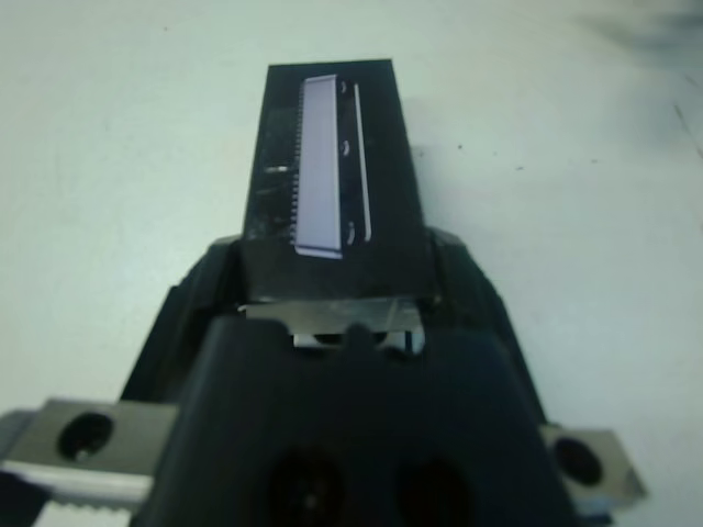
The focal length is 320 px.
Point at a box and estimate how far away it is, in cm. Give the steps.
Position in the image: (335, 225)
Edge pixels: (251, 186), (414, 178)
Size in pixels = sqrt((414 - 251)**2 + (186 - 178)**2) = 163 px
Actual size ~ 5.3 cm
Depth = focal length * actual size / size in pixels = 320 * 5.3 / 163 = 10.4 cm
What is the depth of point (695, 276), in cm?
14.9
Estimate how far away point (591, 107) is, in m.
0.19
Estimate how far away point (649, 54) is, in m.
0.20
